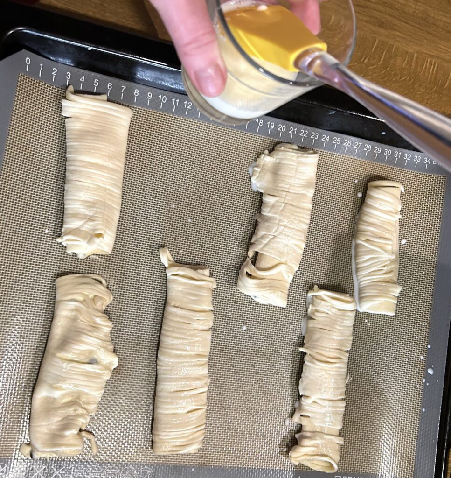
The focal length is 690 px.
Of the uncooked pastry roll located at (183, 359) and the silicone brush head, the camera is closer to the silicone brush head.
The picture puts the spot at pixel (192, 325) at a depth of 55 cm.
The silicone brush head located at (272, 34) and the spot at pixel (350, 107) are 21 cm apart.
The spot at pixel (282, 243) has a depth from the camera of 57 cm.
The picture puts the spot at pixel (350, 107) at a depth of 57 cm.
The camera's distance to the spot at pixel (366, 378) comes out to 60 cm.
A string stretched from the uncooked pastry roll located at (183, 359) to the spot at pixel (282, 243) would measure 12 cm.
